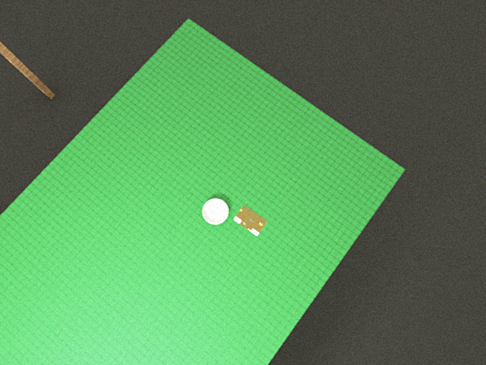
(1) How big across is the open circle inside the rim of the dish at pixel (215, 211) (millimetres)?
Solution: 70
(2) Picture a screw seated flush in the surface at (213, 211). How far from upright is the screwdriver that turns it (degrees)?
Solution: 0
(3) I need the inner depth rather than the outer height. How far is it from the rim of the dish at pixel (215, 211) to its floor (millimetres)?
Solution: 12
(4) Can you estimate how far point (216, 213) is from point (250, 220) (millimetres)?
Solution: 106
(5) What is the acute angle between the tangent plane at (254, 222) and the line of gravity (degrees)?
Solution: 90
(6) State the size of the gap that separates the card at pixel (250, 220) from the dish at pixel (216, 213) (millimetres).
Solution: 24
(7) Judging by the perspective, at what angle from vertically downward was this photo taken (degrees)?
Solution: 14
